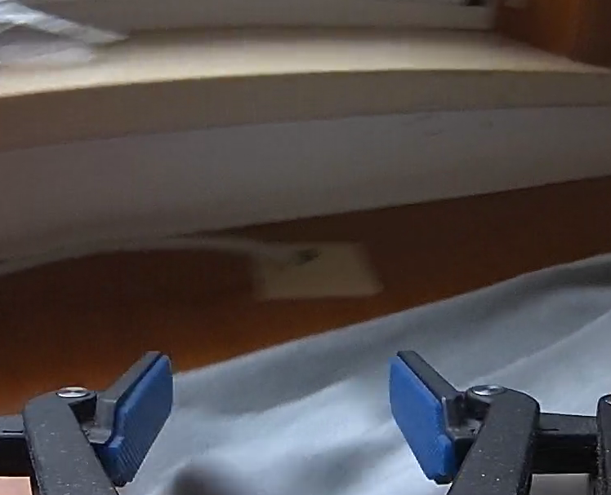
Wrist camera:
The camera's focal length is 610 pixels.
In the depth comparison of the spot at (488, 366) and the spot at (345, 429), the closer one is the spot at (345, 429).
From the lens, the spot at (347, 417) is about 24.3 cm away.
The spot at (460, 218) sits 44.8 cm from the camera.
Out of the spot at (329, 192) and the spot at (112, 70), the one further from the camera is the spot at (329, 192).
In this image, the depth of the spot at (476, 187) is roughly 48.4 cm.
